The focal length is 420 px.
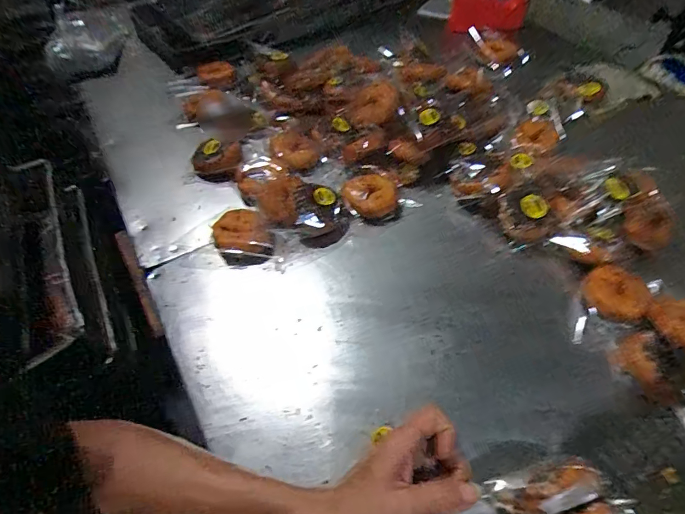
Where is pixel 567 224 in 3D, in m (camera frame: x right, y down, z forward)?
(0.359, -0.051, 0.669)

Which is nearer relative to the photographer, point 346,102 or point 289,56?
point 346,102

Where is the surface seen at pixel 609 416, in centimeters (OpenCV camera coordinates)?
(33.7, 20.1, 52.8)

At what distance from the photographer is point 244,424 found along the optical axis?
53.4 centimetres

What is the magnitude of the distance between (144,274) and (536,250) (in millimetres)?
640

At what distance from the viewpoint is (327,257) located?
0.690m

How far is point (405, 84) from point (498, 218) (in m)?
0.397

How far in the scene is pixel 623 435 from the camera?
0.515m

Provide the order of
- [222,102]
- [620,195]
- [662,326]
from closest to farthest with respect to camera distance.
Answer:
[662,326] → [620,195] → [222,102]

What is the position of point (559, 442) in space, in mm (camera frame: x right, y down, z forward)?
(265, 226, 511)

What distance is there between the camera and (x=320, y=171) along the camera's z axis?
0.824 metres

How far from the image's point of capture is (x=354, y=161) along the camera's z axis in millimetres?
809

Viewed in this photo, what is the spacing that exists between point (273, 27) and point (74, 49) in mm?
709

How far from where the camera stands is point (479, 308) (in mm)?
634

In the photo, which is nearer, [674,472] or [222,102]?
[674,472]

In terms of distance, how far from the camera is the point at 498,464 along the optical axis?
48.9 cm

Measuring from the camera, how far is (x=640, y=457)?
498 millimetres

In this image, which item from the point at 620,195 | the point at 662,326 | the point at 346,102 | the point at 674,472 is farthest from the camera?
the point at 346,102

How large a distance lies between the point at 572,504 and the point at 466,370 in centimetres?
20.3

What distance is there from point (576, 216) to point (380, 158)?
13.75 inches

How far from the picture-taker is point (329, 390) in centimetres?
55.2

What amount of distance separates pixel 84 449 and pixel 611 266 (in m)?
0.687

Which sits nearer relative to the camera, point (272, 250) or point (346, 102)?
point (272, 250)
